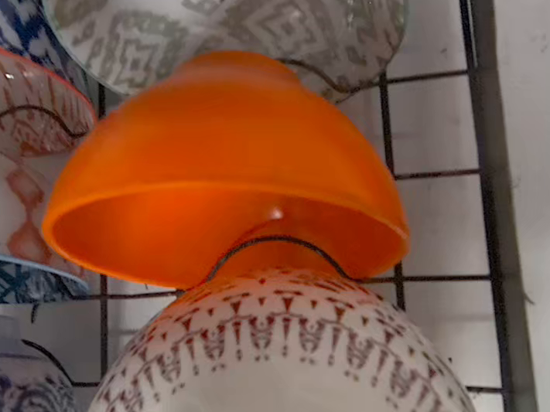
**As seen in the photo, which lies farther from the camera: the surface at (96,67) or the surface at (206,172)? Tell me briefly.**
The surface at (96,67) is the more distant one.

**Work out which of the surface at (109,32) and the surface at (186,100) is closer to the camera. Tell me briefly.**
The surface at (186,100), it seems.

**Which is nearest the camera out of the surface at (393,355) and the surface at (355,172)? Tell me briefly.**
Closer: the surface at (393,355)

